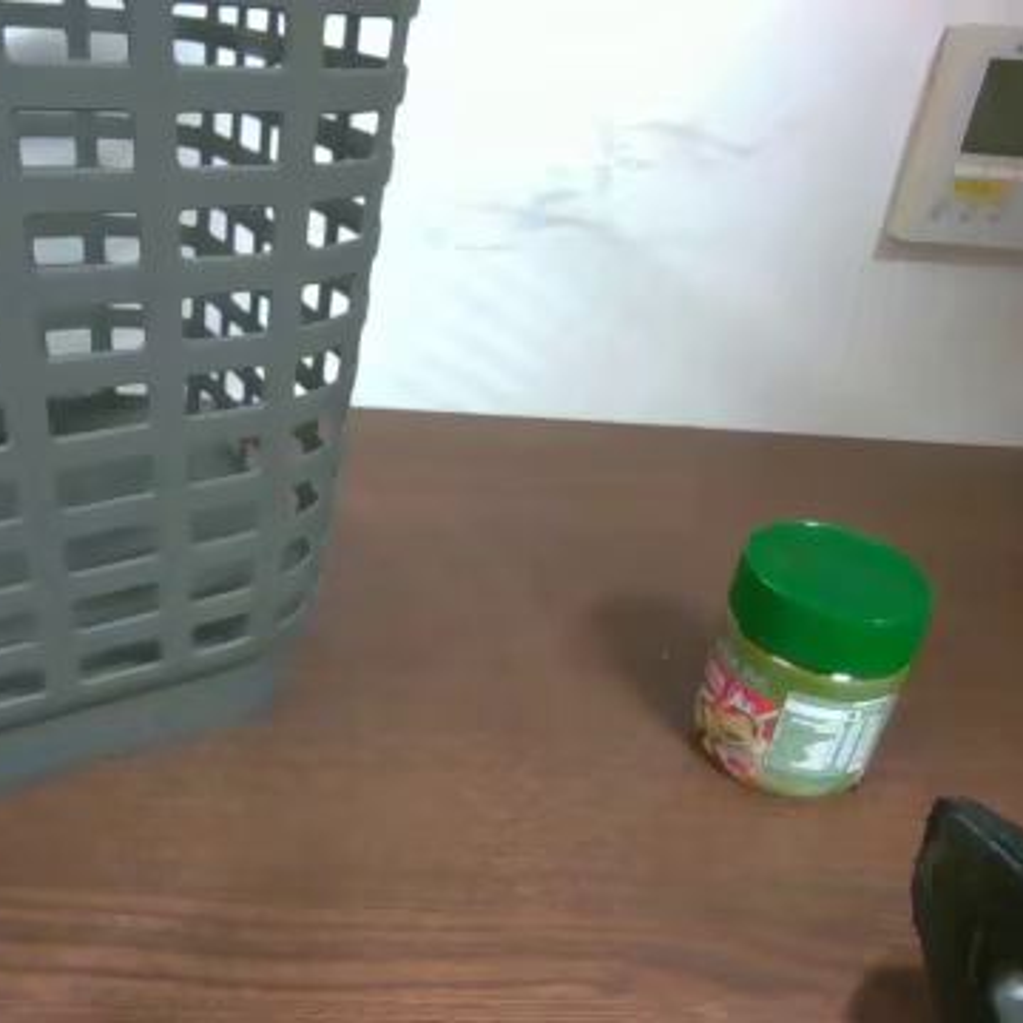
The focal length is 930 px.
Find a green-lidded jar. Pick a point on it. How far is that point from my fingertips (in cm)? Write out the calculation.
Where the fingertips would meet: pixel (444, 847), depth ≈ 9.5 cm
Green-lidded jar: pixel (831, 601), depth ≈ 30.9 cm
Ahead = object depth − fingertip depth = 30.9 − 9.5 = 21.4 cm
Right of the fingertips ≈ 12.9 cm
Down from the fingertips ≈ -0.4 cm
Straight-line distance = √(ahead² + right² + down²) = √(21.4² + 12.9² + (-0.4)²) = 25.0 cm
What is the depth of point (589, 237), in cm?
58.2
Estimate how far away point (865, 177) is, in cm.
57.0
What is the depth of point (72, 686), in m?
0.297
